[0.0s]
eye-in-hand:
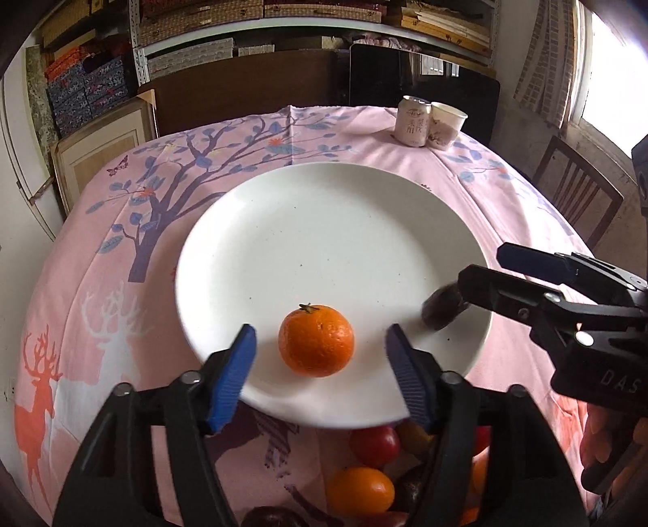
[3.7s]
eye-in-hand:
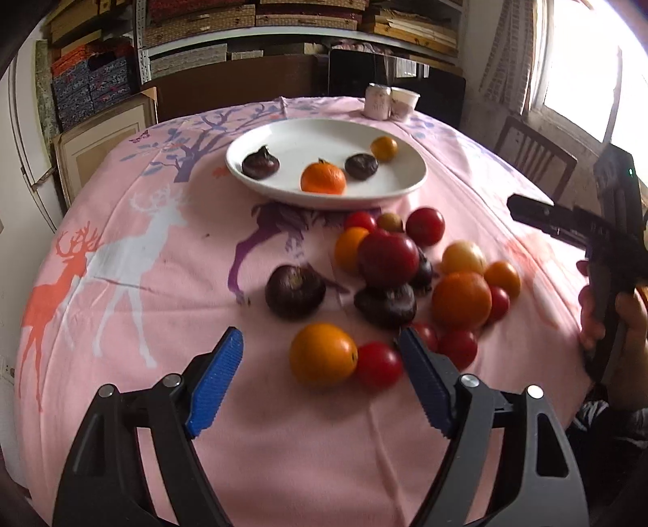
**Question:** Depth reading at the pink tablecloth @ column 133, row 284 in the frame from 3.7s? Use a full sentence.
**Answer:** The pink tablecloth @ column 133, row 284 in the frame from 3.7s lies at roughly 17.5 cm from the camera.

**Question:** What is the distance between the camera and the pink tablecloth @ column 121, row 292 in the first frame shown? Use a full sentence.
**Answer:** Seen from the camera, the pink tablecloth @ column 121, row 292 in the first frame shown lies at a depth of 19.1 cm.

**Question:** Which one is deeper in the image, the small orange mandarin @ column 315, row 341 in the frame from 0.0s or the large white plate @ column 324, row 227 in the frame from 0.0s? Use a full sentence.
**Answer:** For the large white plate @ column 324, row 227 in the frame from 0.0s versus the small orange mandarin @ column 315, row 341 in the frame from 0.0s, the deeper object is the large white plate.

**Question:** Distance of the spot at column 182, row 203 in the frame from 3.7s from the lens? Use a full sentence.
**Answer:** The z-distance from the camera to the spot at column 182, row 203 in the frame from 3.7s is 25.6 cm.

